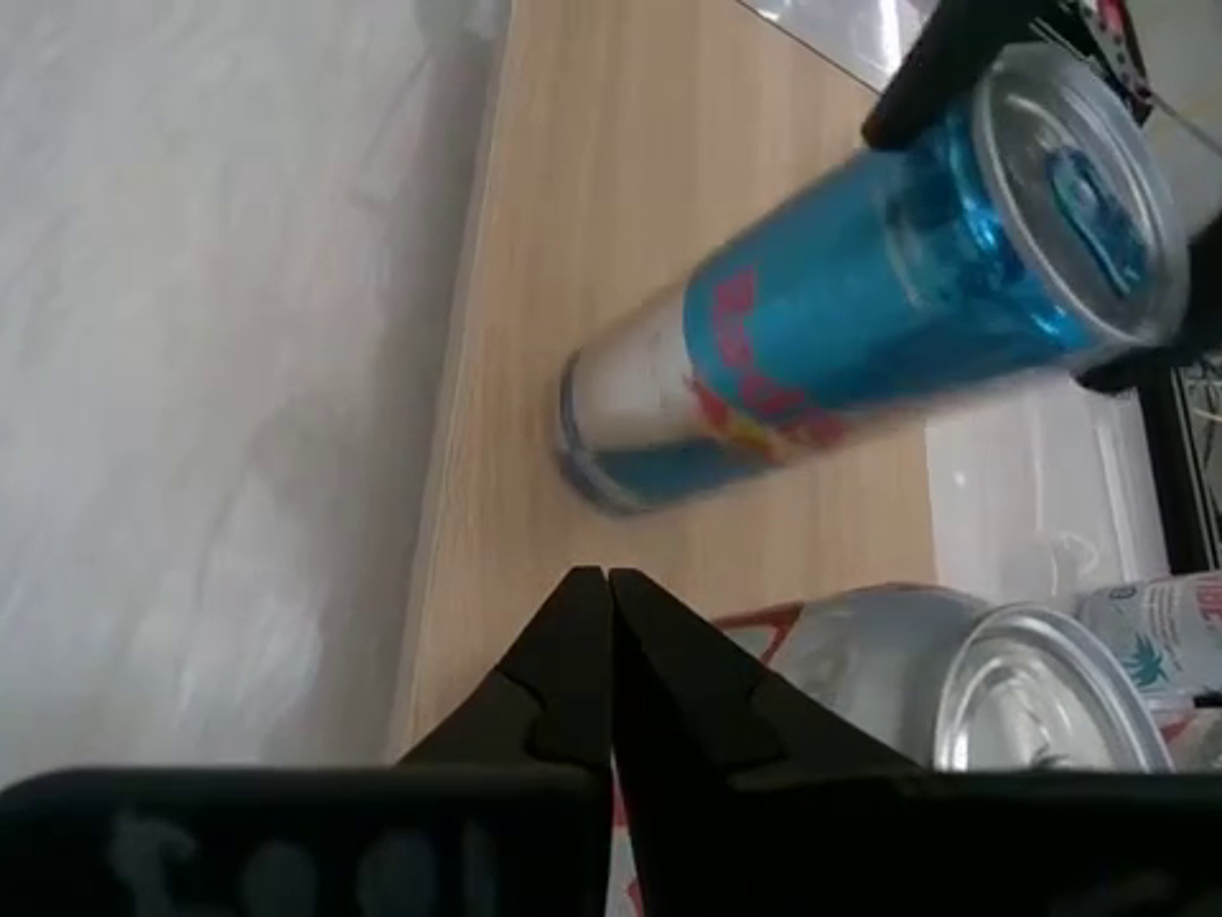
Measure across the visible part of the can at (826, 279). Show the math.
Physical size ≈ 14.3 cm
Edge pixels: (565, 366), (1158, 171)
Size in the image = √((1158 − 565)² + (366 − 171)²) = 624 px
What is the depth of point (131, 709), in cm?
20.2
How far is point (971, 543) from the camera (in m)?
0.396
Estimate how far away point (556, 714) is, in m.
0.067
